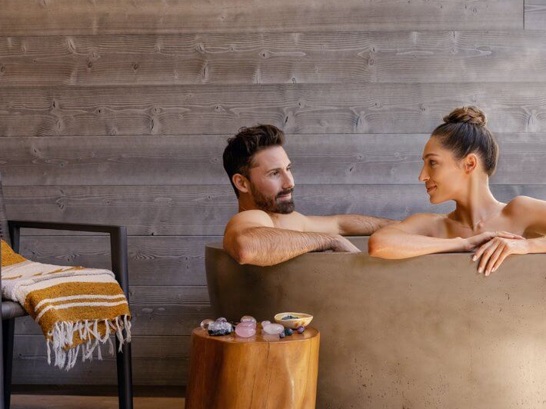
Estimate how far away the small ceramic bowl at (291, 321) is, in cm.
209.2
